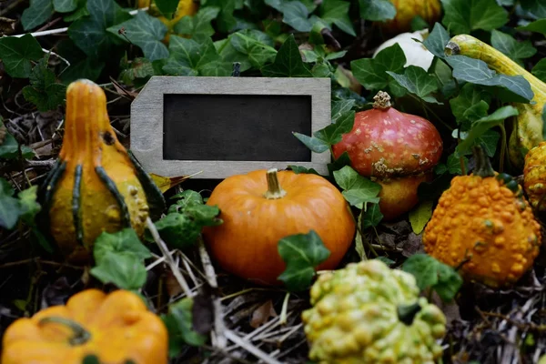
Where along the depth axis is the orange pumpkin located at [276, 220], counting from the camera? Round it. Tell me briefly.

The camera is 61cm from the orange pumpkin located at [276, 220].

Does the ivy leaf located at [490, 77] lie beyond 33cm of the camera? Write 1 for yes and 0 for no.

1

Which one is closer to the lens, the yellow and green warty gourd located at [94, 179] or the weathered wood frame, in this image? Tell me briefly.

It's the yellow and green warty gourd.

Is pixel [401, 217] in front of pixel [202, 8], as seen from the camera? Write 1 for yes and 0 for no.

1

